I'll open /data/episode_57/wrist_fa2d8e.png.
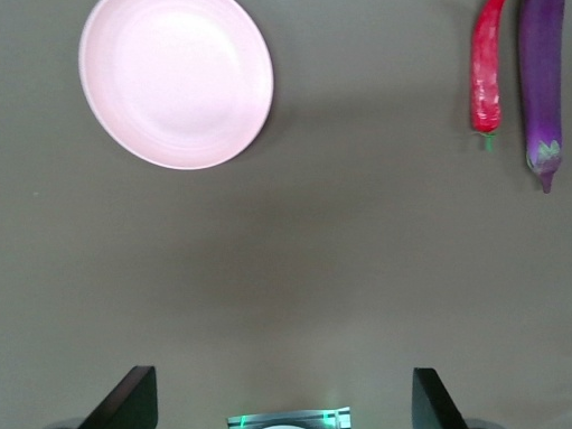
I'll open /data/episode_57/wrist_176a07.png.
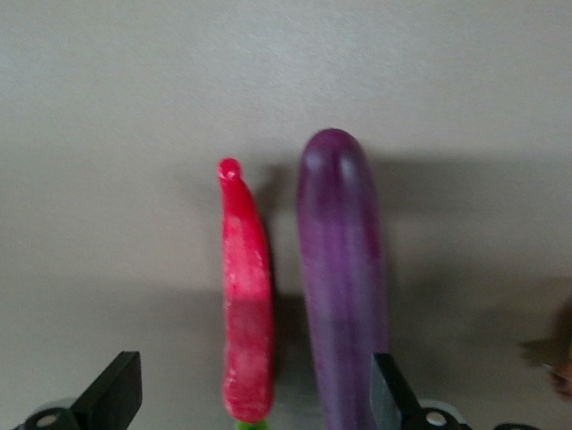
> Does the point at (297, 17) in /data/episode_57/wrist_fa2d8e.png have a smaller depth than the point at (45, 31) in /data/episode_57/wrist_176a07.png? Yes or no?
No
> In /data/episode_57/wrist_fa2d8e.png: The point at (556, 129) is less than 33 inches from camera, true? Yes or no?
Yes
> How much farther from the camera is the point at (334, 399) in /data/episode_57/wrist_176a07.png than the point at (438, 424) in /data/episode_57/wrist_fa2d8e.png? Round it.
4 inches
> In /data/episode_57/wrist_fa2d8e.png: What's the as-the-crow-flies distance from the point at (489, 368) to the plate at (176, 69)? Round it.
24 inches
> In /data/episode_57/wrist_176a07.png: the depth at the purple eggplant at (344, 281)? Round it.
7 inches
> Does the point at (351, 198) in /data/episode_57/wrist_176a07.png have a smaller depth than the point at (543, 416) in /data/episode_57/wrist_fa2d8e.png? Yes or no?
Yes
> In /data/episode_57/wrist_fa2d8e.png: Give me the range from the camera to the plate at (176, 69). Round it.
19 inches
